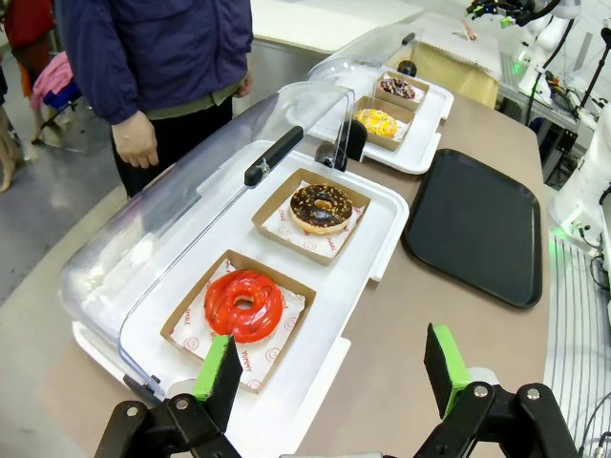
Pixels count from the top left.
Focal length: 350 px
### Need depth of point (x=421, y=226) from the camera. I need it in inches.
21.7 inches.

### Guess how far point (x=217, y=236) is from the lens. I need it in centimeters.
49.4 centimeters.

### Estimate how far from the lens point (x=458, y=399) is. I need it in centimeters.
8.4 centimeters.

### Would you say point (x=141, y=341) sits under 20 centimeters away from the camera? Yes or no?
No.

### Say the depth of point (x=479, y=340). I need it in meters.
0.425 meters.

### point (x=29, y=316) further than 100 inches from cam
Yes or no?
No.

